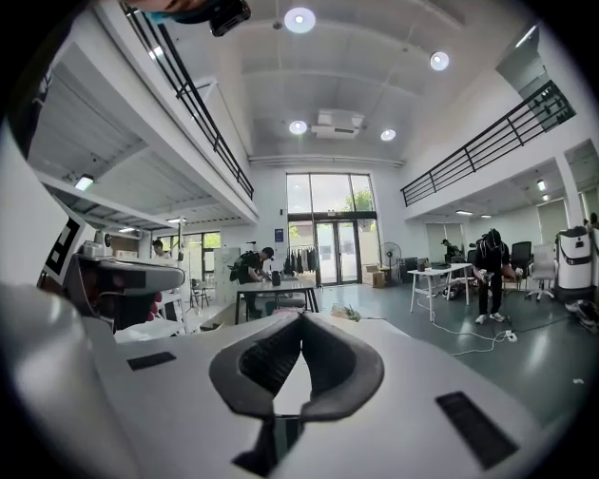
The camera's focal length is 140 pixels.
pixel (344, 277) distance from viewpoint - 496 cm
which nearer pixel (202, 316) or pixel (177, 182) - pixel (177, 182)
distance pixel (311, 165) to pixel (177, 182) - 449 cm
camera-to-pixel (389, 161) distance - 489 cm
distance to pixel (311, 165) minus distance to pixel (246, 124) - 156 cm
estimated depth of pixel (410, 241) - 471 cm
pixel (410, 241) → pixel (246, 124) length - 703 cm
